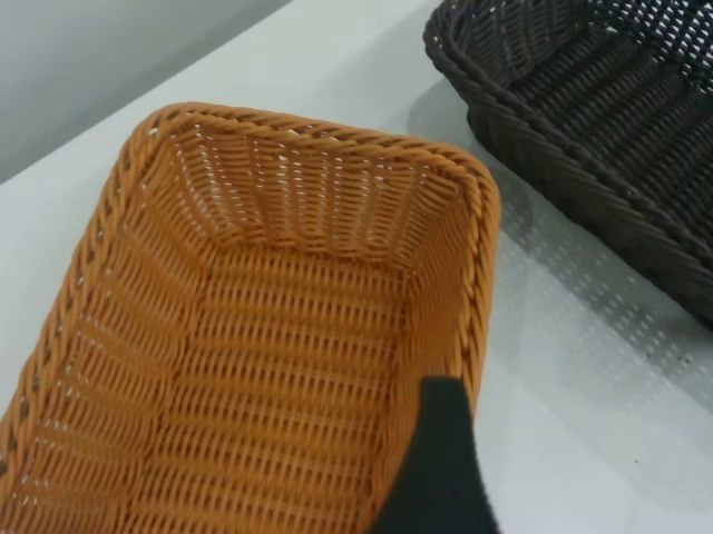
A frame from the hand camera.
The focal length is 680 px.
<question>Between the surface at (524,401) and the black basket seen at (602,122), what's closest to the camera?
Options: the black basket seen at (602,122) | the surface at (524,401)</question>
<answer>the surface at (524,401)</answer>
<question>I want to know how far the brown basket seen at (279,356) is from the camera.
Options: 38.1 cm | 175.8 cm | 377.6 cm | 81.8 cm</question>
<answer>38.1 cm</answer>
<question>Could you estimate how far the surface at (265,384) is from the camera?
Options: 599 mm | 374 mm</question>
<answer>374 mm</answer>
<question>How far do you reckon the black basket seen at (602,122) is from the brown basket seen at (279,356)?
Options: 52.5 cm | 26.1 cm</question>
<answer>26.1 cm</answer>
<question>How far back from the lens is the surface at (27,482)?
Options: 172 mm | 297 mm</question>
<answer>297 mm</answer>
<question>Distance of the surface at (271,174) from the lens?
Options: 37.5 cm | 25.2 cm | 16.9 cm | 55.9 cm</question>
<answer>37.5 cm</answer>
